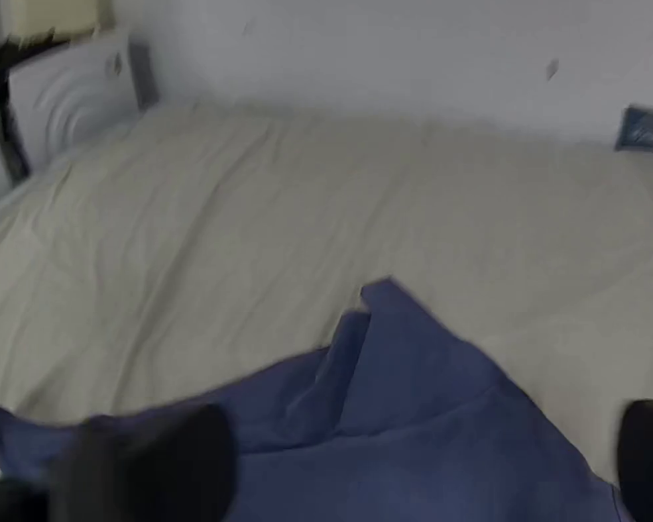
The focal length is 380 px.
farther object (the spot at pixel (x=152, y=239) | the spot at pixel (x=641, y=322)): The spot at pixel (x=152, y=239)
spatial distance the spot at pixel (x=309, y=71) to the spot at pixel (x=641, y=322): 113.1 cm
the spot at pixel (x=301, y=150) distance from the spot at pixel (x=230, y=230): 30.9 cm
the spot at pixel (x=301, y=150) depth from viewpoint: 81.8 cm
